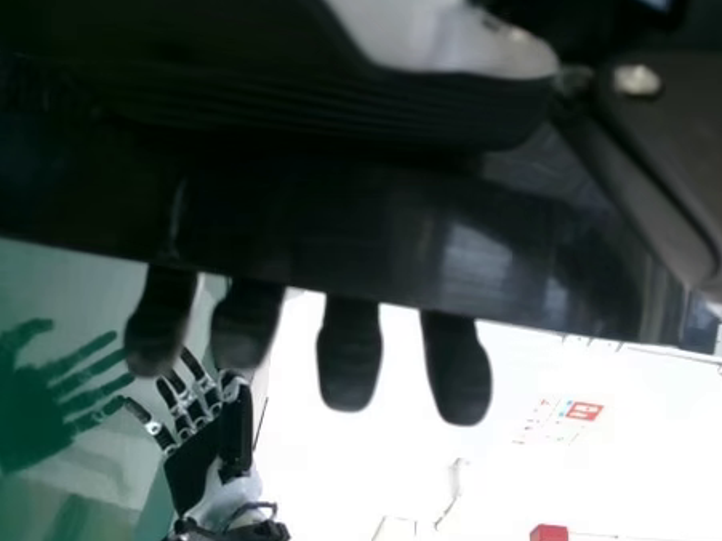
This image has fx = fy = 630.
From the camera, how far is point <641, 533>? The camera sees point <641, 533> at a depth of 148.3 cm.
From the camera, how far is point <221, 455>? The camera sees point <221, 455> at a depth of 45.7 cm.
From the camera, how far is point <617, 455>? The camera sees point <617, 455> at a depth of 130.6 cm.
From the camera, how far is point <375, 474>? The camera sees point <375, 474> at a depth of 141.7 cm.
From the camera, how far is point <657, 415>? The camera sees point <657, 415> at a depth of 120.4 cm.
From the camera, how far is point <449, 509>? The camera sees point <449, 509> at a depth of 144.3 cm.
